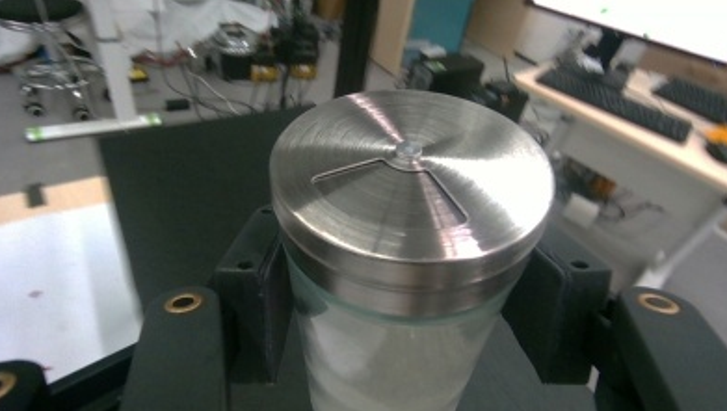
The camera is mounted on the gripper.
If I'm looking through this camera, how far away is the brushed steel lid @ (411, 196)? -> It's about 73 millimetres away.
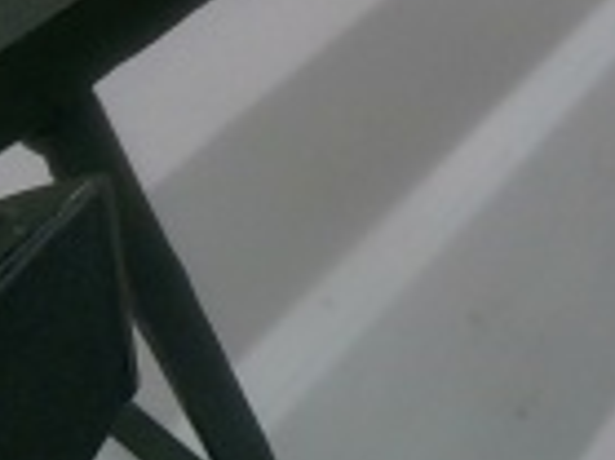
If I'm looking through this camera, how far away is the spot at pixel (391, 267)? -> It's about 354 millimetres away.
